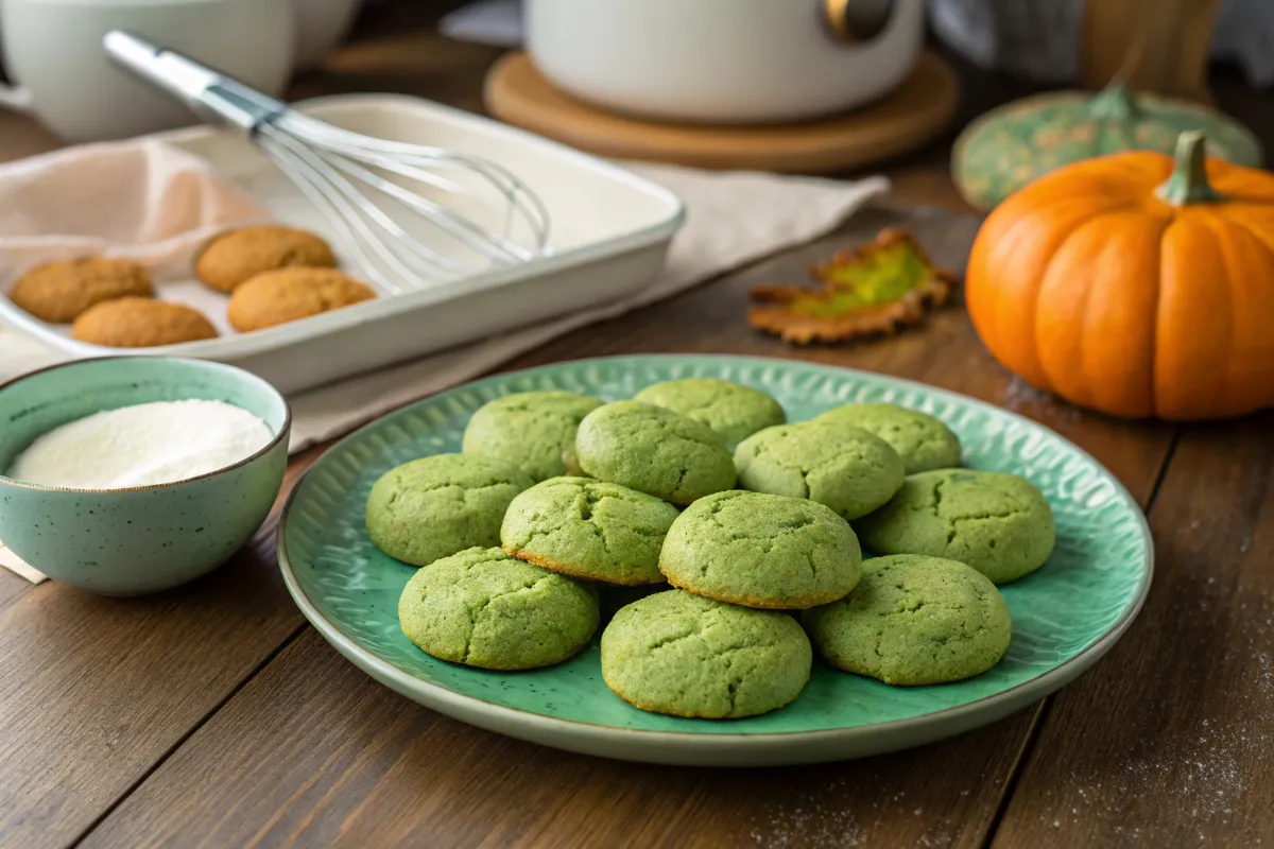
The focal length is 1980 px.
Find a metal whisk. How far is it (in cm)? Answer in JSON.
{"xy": [367, 179], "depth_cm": 85.1}
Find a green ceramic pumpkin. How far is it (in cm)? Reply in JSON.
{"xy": [1082, 138], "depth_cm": 98.7}
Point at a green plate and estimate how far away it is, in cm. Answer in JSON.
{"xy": [833, 699], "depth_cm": 59.1}
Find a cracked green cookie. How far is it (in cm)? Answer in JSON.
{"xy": [703, 656], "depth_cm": 58.2}
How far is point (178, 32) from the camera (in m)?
0.964
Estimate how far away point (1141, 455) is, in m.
0.759
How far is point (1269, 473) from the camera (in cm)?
74.7
